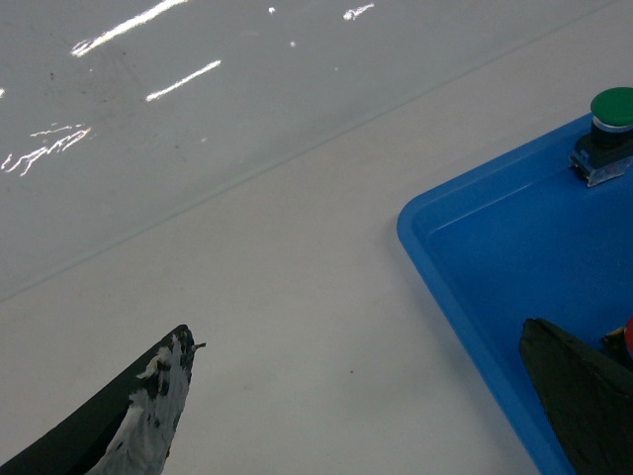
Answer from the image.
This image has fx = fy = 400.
Operator: how far is it the point at (336, 251) to the point at (301, 284)
Give it in cm. Reply in plain English.
Robot: 4.7 centimetres or so.
Operator: how far is it the point at (438, 41) to the point at (610, 452)
Give it in cm. Reply in plain English.
Robot: 49.0 centimetres or so.
Operator: how far is it the point at (174, 130) to the point at (40, 212)
Give it in cm. Reply in plain English.
Robot: 19.1 centimetres or so.
